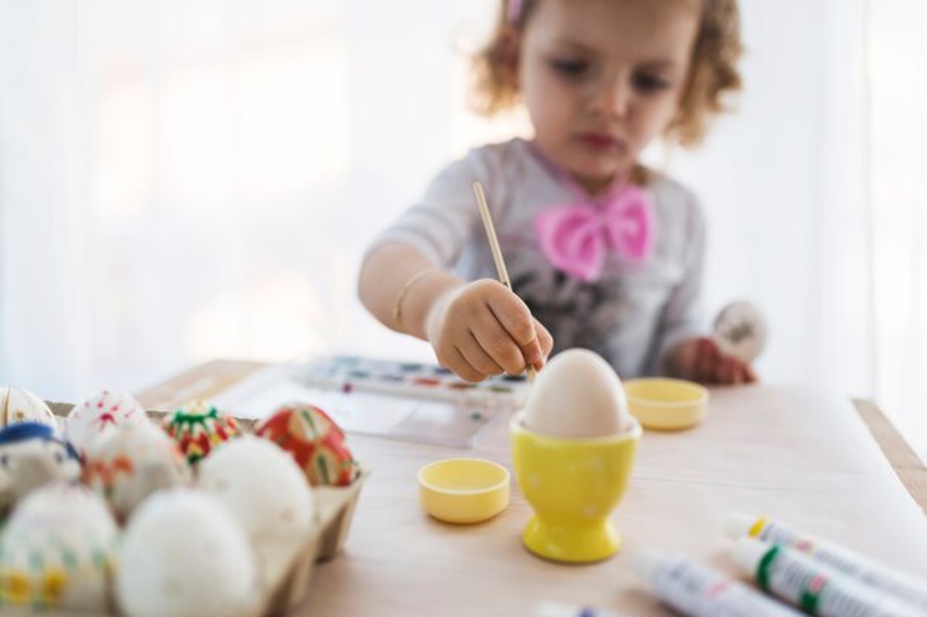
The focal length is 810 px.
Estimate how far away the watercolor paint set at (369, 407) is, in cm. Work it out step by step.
Edge pixels: (214, 403), (526, 383)
Real span ≈ 25.9 cm
Span in pixels = √((526 - 214)² + (403 - 383)²) = 313 px
Distance = focal length × real span / span in pixels = 810 × 25.9 / 313 = 67.0 cm
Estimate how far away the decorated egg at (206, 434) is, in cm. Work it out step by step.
Edge pixels: (184, 456), (236, 419)
Real span ≈ 3.2 cm
Span in pixels = √((236 - 184)² + (456 - 419)²) = 64 px
Distance = focal length × real span / span in pixels = 810 × 3.2 / 64 = 40.5 cm
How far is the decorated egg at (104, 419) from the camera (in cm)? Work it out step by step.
Edge pixels: (66, 437), (136, 400)
Real span ≈ 4.0 cm
Span in pixels = √((136 - 66)² + (437 - 400)²) = 79 px
Distance = focal length × real span / span in pixels = 810 × 4.0 / 79 = 41.0 cm
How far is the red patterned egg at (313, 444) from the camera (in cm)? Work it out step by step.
Edge pixels: (276, 410), (353, 482)
Real span ≈ 4.9 cm
Span in pixels = √((353 - 276)² + (482 - 410)²) = 105 px
Distance = focal length × real span / span in pixels = 810 × 4.9 / 105 = 37.8 cm
